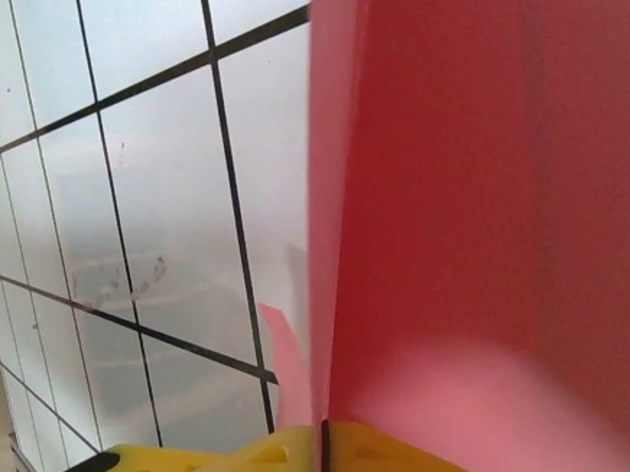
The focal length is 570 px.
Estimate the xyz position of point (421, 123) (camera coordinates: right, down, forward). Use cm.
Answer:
(2.1, -2.3, 11.5)

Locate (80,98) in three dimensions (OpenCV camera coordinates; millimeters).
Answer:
(-108, -63, 261)

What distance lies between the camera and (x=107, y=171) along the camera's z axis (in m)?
0.252

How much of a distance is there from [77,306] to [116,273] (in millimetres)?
80

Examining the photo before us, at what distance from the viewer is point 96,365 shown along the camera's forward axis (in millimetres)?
324

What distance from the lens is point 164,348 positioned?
0.242 m

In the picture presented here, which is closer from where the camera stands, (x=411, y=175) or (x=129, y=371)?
(x=411, y=175)

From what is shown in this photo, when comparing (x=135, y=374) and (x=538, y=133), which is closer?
(x=538, y=133)

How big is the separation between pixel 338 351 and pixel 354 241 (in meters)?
0.031

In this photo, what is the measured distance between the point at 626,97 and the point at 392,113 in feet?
0.152

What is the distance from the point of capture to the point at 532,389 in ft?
0.350

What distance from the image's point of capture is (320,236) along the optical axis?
5.84 inches

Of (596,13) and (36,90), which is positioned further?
(36,90)

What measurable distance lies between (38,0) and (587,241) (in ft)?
0.930

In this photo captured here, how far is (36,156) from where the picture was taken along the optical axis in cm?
33.3

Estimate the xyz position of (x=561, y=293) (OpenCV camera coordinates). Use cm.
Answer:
(4.3, 1.0, 9.9)

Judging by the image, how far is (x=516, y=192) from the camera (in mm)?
102

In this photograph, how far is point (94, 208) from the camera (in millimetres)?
274

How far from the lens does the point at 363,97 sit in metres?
0.125

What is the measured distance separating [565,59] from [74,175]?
254 mm

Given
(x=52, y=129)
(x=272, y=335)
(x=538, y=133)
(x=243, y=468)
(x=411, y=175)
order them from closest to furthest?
(x=243, y=468), (x=538, y=133), (x=411, y=175), (x=272, y=335), (x=52, y=129)

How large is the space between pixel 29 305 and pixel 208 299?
0.949 ft

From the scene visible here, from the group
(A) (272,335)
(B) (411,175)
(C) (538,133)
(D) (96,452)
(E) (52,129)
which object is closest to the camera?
(C) (538,133)
